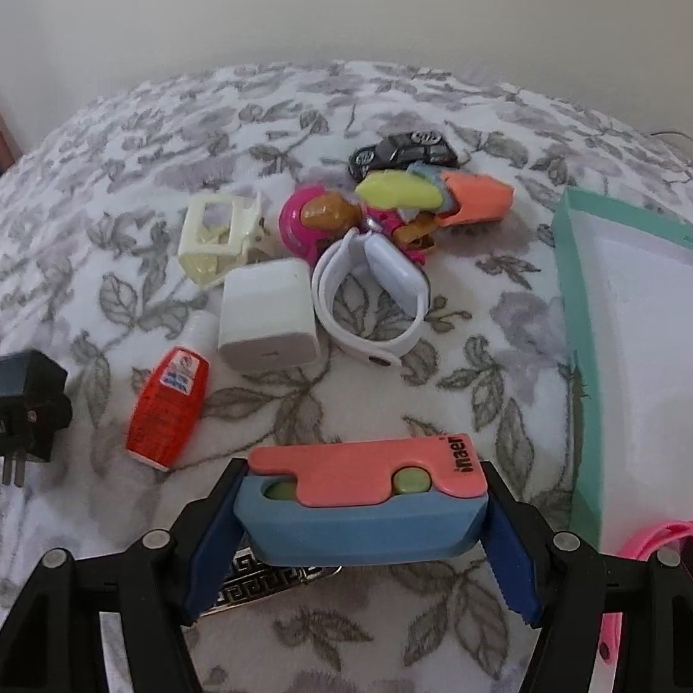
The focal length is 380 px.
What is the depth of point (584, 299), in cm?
14.2
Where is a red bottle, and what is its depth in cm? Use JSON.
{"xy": [167, 412], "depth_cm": 14.1}
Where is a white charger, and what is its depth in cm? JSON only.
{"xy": [266, 309], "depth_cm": 15.3}
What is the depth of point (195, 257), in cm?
17.3
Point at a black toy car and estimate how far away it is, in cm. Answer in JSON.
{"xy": [396, 151], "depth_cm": 21.1}
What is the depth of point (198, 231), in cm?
17.9
